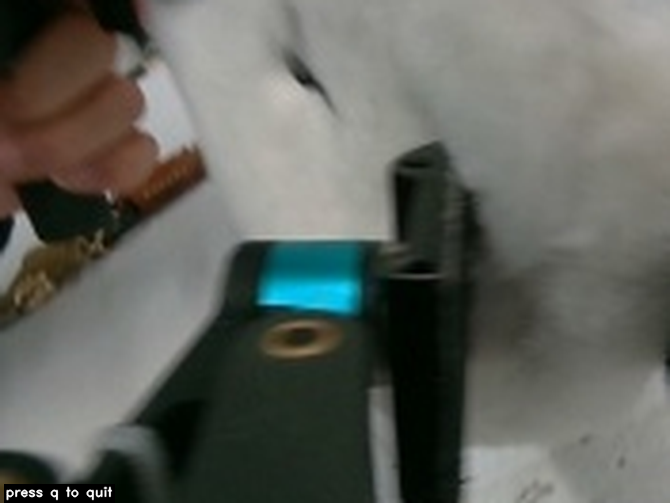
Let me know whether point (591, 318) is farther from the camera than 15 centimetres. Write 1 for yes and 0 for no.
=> 0
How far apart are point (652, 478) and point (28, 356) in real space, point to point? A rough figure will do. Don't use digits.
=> twenty-six centimetres
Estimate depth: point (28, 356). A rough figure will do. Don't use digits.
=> thirty-five centimetres
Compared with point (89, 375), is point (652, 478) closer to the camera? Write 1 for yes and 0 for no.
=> 1
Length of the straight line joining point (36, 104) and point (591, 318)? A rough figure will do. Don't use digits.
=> eighteen centimetres
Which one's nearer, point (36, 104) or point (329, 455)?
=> point (329, 455)
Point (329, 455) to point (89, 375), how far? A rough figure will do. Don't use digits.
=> twenty-eight centimetres
